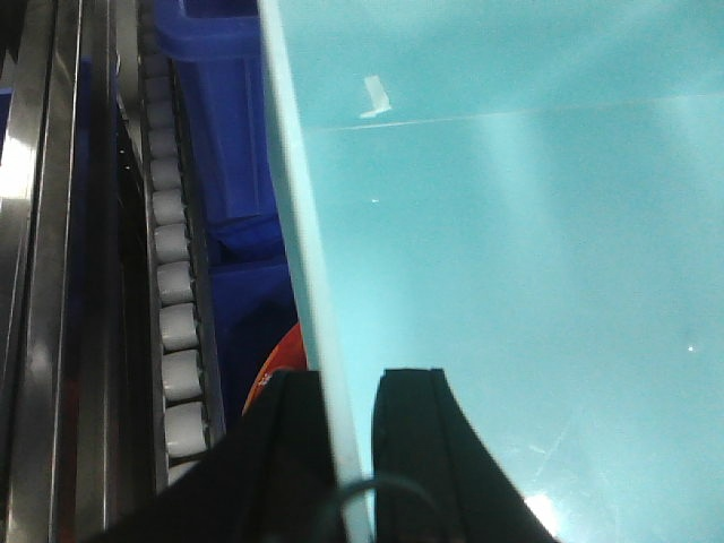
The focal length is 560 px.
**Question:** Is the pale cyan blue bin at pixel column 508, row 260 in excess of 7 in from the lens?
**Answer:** Yes.

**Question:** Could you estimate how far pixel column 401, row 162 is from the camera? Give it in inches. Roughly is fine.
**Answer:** That's 9 in.

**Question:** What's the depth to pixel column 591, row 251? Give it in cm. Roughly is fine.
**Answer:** 23 cm or so.

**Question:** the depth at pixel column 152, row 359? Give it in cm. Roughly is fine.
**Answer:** It's 37 cm away.

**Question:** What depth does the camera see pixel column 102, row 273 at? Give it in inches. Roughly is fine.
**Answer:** About 16 in.

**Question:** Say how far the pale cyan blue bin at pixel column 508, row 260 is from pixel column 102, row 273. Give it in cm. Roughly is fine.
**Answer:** Looks like 31 cm.

